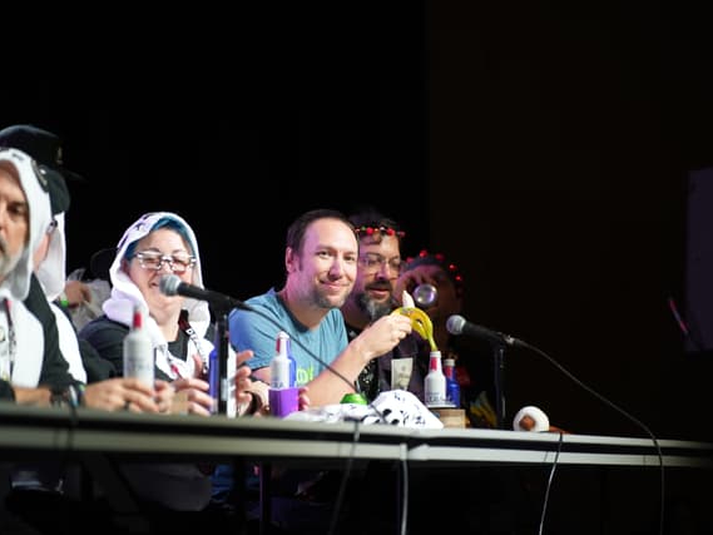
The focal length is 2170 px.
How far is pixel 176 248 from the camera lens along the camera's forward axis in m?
6.88

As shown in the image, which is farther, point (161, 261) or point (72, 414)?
point (161, 261)

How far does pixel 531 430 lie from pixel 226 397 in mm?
1989

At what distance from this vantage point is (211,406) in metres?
5.21

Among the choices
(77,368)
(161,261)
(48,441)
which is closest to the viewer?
(48,441)

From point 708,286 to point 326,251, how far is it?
2.60 m

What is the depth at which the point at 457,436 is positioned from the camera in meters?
5.41

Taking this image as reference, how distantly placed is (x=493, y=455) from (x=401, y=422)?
0.28 m

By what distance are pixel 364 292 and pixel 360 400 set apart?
120 inches

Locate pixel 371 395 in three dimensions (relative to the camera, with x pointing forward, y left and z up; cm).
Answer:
(803, -6, -47)

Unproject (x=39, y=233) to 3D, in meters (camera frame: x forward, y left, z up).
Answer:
(5.34, 0.78, 0.08)

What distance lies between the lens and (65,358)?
5.62 m

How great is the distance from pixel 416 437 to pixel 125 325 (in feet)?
5.76

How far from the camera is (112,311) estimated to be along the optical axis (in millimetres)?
6665

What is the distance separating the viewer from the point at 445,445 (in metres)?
5.46

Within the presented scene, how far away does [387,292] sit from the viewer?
9.34 meters

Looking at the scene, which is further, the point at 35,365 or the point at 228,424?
the point at 35,365

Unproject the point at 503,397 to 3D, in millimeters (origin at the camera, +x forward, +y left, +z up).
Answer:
(6683, -451, -401)

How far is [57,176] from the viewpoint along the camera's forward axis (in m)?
5.72

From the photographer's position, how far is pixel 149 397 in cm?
456

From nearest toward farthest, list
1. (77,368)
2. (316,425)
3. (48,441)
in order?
(48,441), (316,425), (77,368)

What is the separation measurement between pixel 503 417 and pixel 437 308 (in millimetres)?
2712

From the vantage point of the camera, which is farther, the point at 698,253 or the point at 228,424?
the point at 698,253
